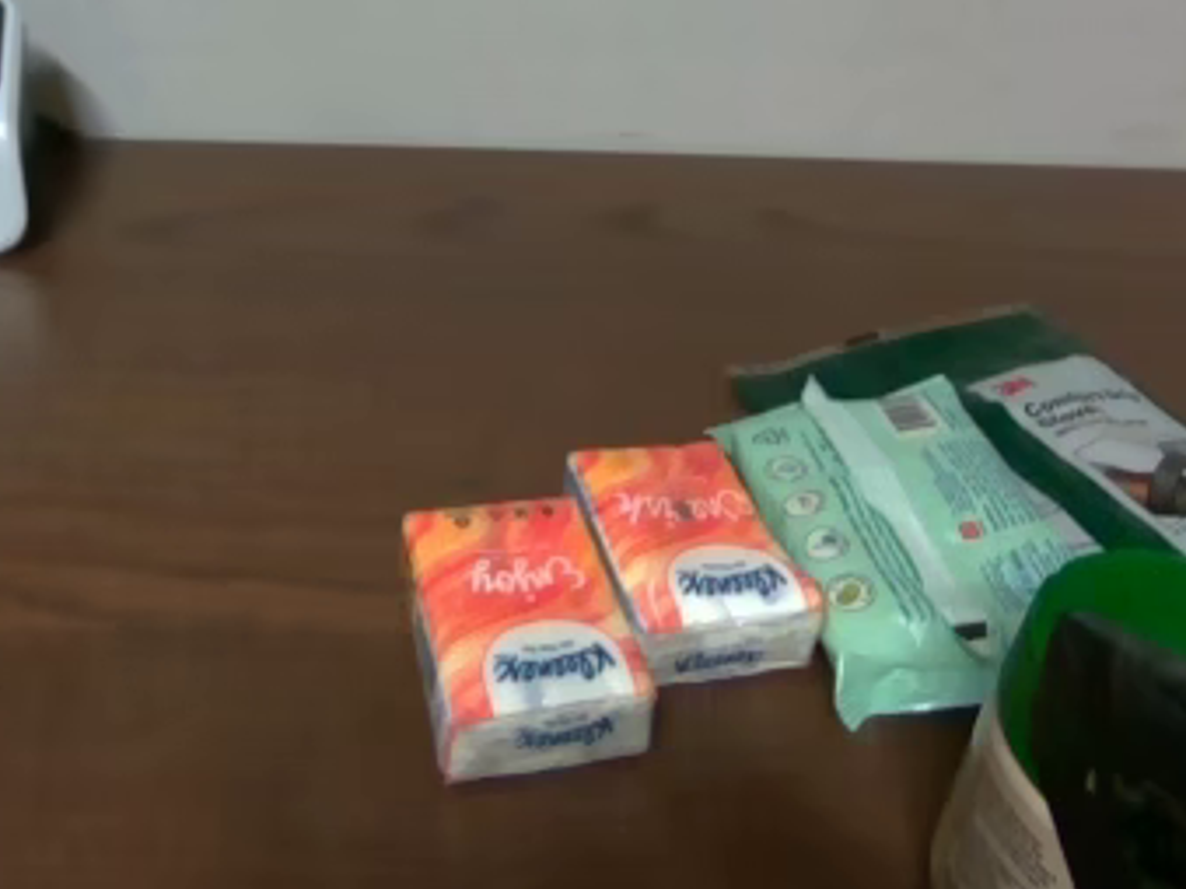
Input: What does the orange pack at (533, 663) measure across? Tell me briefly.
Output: About 5.2 cm across.
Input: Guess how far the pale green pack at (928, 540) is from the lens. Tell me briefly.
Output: The depth is 32.3 cm.
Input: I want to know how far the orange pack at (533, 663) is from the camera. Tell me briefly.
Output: Somewhere near 28.0 cm.
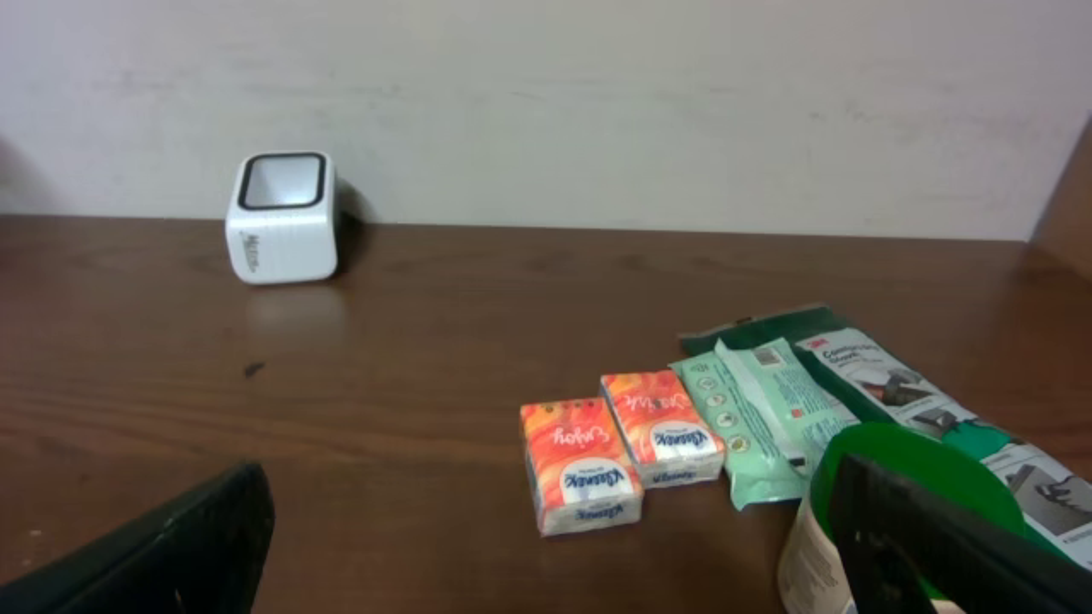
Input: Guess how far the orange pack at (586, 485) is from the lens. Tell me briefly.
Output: The depth is 27.6 cm.
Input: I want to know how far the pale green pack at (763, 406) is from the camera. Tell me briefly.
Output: Somewhere near 33.1 cm.
